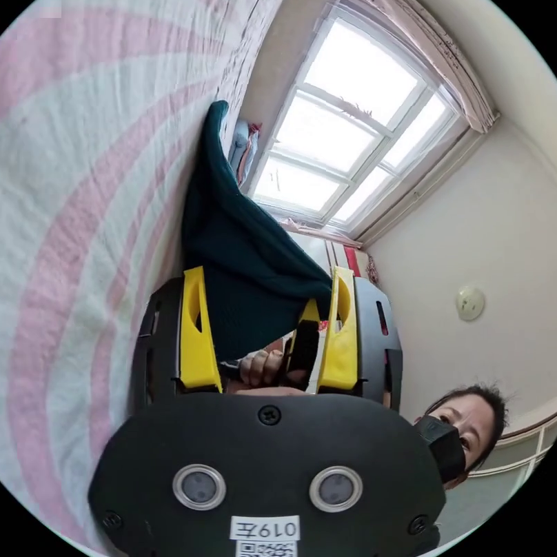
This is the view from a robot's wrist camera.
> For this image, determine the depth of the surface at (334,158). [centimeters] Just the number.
251.2
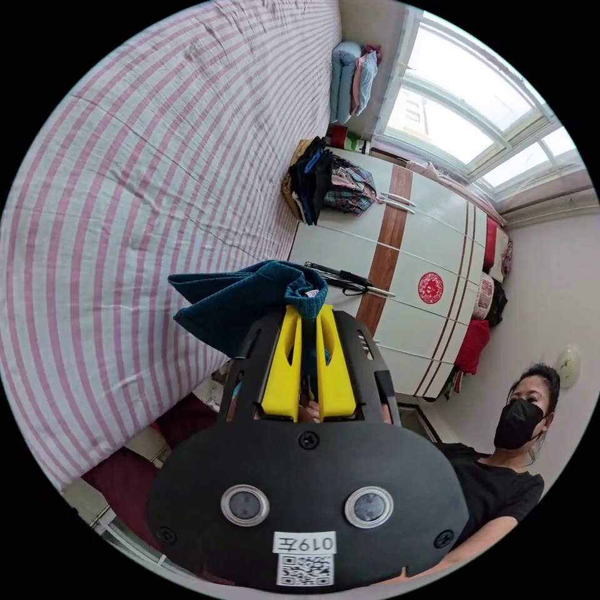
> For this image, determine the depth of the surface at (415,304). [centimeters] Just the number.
169.9
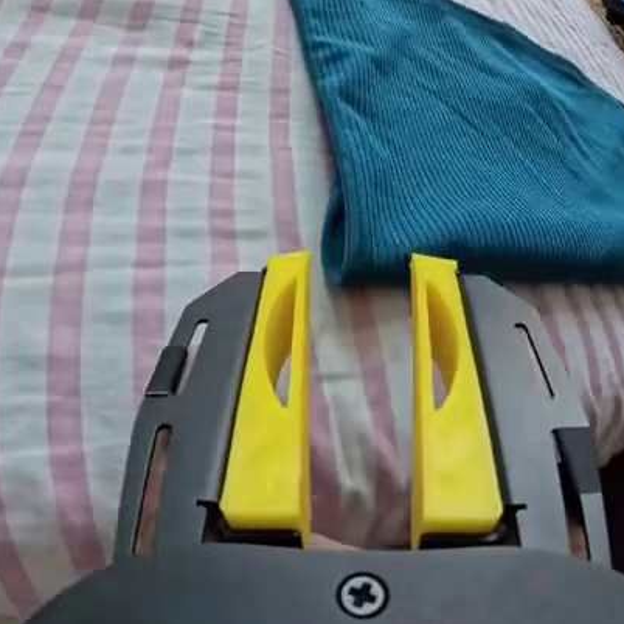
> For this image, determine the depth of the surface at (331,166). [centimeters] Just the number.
28.5
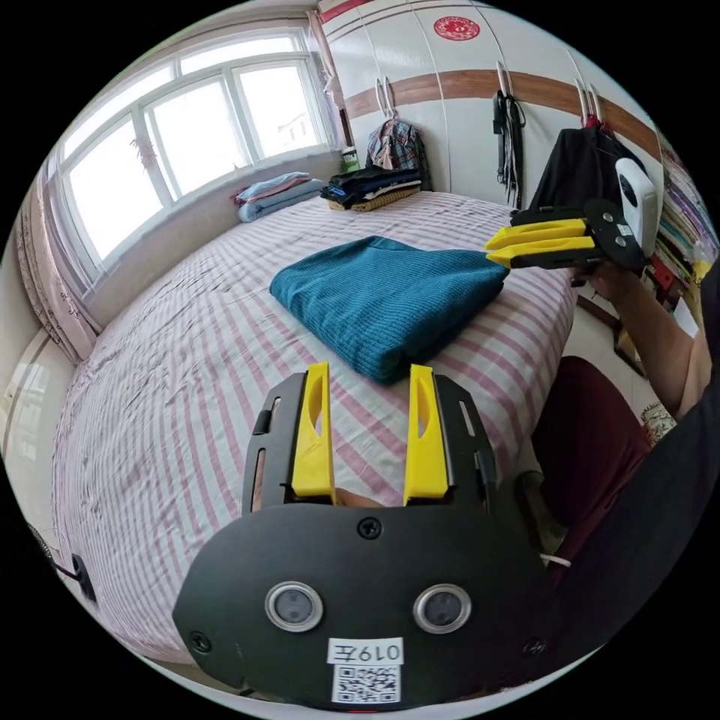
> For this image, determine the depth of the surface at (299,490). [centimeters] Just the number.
6.2
